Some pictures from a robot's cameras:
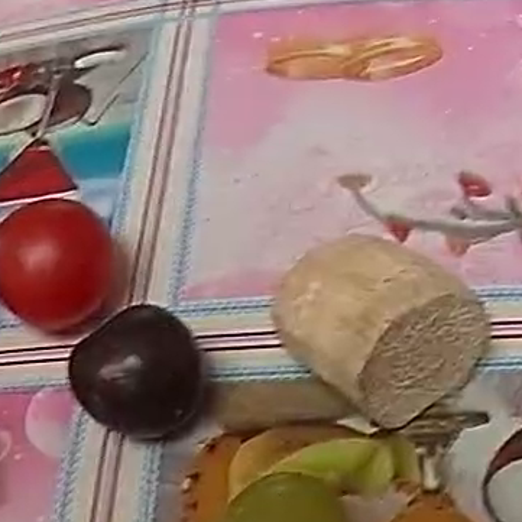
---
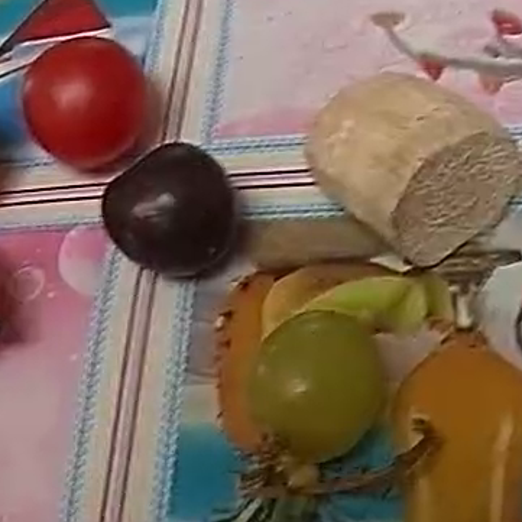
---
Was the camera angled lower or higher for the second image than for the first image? Lower.
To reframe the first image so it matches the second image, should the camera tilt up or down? Down.
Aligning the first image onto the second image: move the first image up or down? Up.
